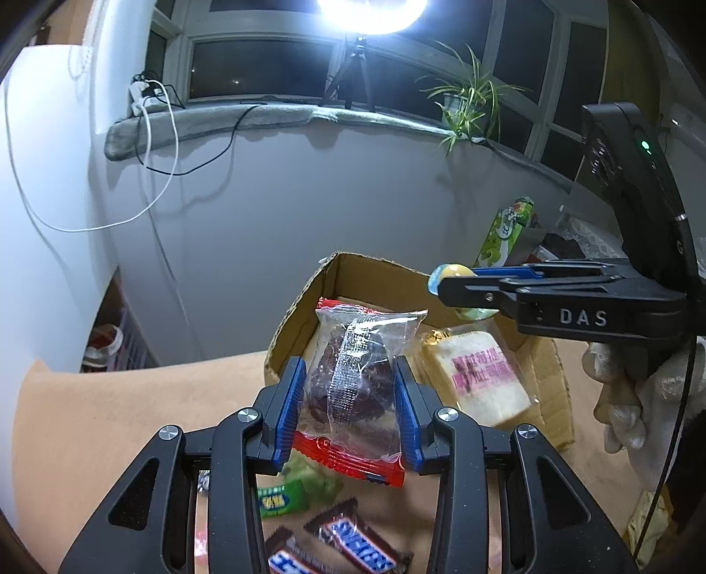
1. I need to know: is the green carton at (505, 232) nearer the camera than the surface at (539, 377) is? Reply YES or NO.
NO
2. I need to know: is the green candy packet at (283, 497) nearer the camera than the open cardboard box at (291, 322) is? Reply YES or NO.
YES
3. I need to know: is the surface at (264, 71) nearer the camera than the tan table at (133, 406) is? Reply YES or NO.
NO
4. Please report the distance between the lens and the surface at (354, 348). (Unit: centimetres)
11.1 centimetres
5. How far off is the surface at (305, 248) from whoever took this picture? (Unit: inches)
25.3 inches
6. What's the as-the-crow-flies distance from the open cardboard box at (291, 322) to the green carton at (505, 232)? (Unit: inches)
32.6 inches
